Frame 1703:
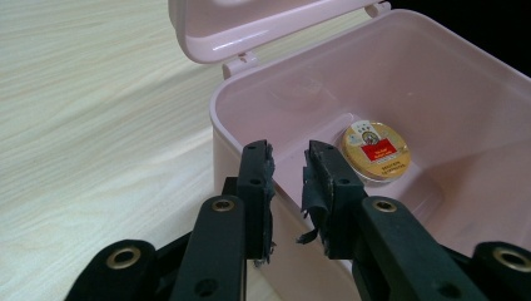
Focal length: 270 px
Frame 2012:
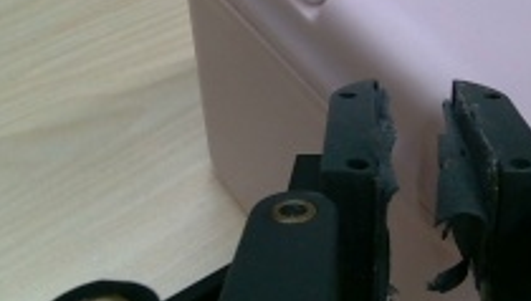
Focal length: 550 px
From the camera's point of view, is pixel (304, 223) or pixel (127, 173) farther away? Pixel (127, 173)
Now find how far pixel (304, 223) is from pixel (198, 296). 15 mm
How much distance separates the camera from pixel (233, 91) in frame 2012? 199 mm
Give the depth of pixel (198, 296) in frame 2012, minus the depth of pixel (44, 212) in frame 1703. -141 mm
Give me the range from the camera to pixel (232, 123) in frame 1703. 172 mm
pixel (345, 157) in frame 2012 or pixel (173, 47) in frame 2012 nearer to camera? Pixel (345, 157) in frame 2012
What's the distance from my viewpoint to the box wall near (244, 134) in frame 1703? 195 mm
